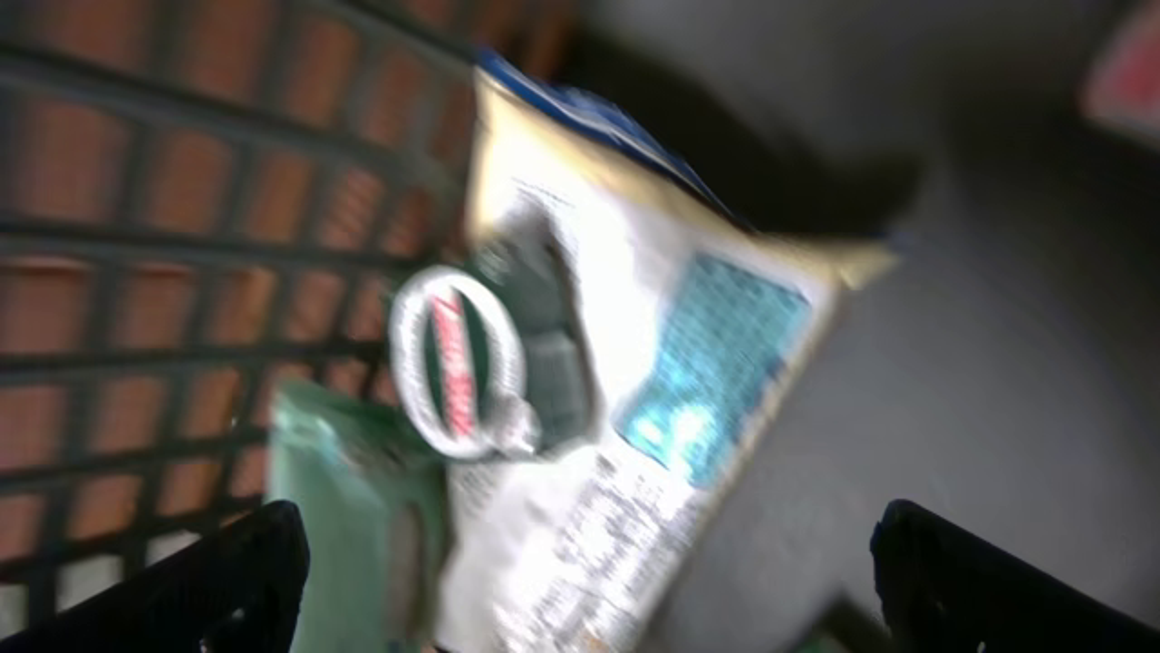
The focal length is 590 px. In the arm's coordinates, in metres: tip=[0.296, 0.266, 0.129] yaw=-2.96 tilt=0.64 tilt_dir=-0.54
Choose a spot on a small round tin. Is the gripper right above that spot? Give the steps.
Small round tin: pixel (457, 360)
Spot straight below the gripper: (712, 443)
Error right in the picture: about -0.077 m
Error up in the picture: about 0.019 m
Picture right, in the arm's axes = (cos(yaw), sin(yaw)) = (cos(-2.96), sin(-2.96)) = (-0.984, -0.181)
Picture up, in the arm's axes = (-sin(yaw), cos(yaw)) = (0.181, -0.984)
Move = error right * picture right + error up * picture up = -0.077 * (-0.984, -0.181) + 0.019 * (0.181, -0.984) = (0.079, -0.005) m
Goal = tip + move = (0.296, 0.266) + (0.079, -0.005) = (0.375, 0.261) m
Distance to move = sqrt(0.079^2 + (-0.005)^2) = 0.079 m
Lined up (within 0.02 m)? 0.079 >= 0.02, so no
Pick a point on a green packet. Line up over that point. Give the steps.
Green packet: pixel (354, 499)
Spot straight below the gripper: (712, 443)
Error right in the picture: about -0.112 m
Error up in the picture: about -0.027 m
Picture right, in the arm's axes = (cos(yaw), sin(yaw)) = (cos(-2.96), sin(-2.96)) = (-0.984, -0.181)
Picture up, in the arm's axes = (-sin(yaw), cos(yaw)) = (0.181, -0.984)
Move = error right * picture right + error up * picture up = -0.112 * (-0.984, -0.181) + (-0.027) * (0.181, -0.984) = (0.105, 0.047) m
Goal = tip + move = (0.296, 0.266) + (0.105, 0.047) = (0.401, 0.313) m
Distance to move = sqrt(0.105^2 + 0.047^2) = 0.115 m
Lined up before the move (within 0.02 m)? 0.115 >= 0.02, so no
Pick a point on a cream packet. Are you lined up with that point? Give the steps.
Cream packet: pixel (698, 365)
Spot straight below the gripper: (712, 443)
Error right in the picture: about -0.003 m
Error up in the picture: about 0.021 m
Picture right, in the arm's axes = (cos(yaw), sin(yaw)) = (cos(-2.96), sin(-2.96)) = (-0.984, -0.181)
Picture up, in the arm's axes = (-sin(yaw), cos(yaw)) = (0.181, -0.984)
Move = error right * picture right + error up * picture up = -0.003 * (-0.984, -0.181) + 0.021 * (0.181, -0.984) = (0.007, -0.020) m
Goal = tip + move = (0.296, 0.266) + (0.007, -0.020) = (0.303, 0.246) m
Distance to move = sqrt(0.007^2 + (-0.020)^2) = 0.021 m
Lined up (within 0.02 m)? 0.021 >= 0.02, so no
